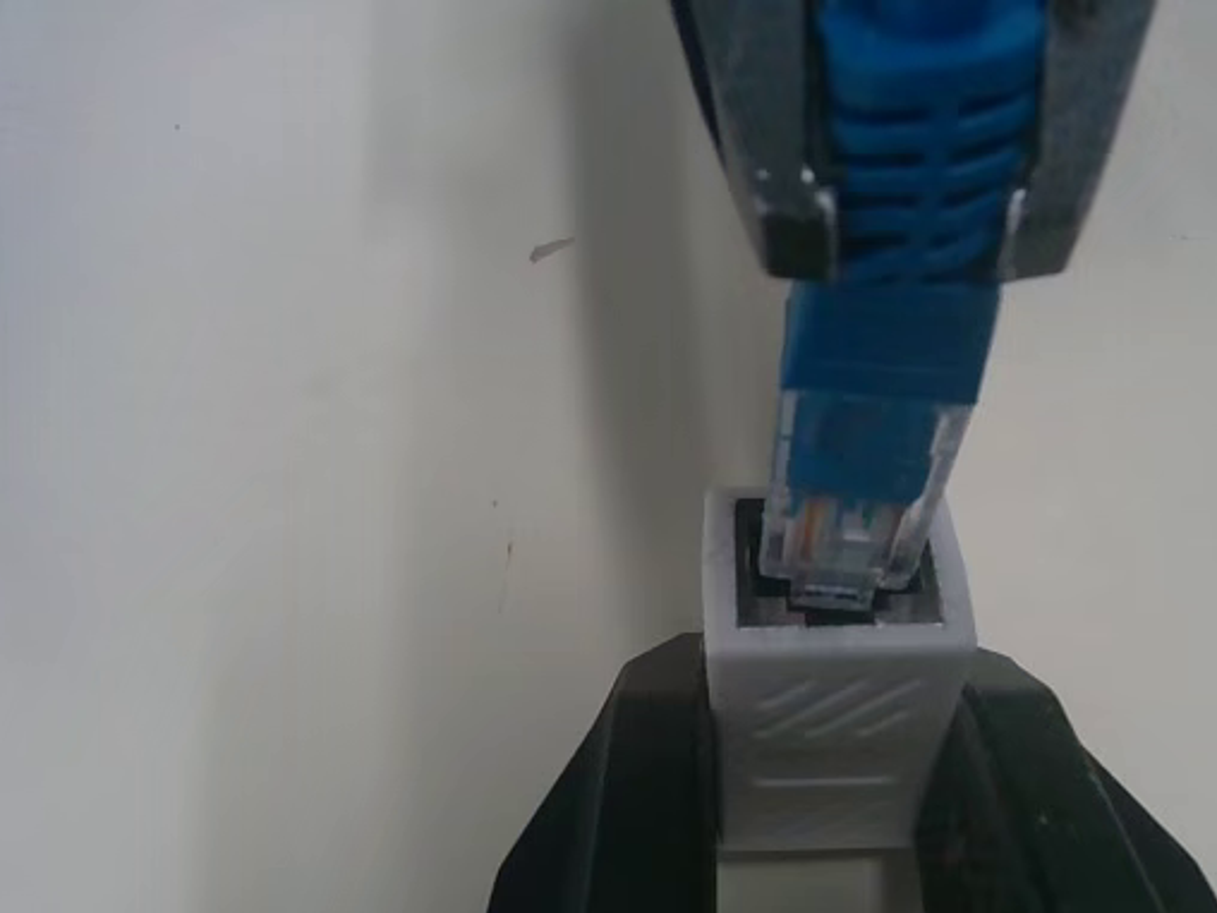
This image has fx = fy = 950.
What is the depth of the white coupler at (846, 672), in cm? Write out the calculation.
Real size ≈ 2.0 cm
Endpoints: (707, 672), (969, 672)
Apparent size = 969 - 707 = 262 px
Distance = focal length * real size / apparent size = 950 * 2.0 / 262 = 7.3 cm
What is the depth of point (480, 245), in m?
0.140
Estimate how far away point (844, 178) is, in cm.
5.5
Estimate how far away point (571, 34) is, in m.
0.159
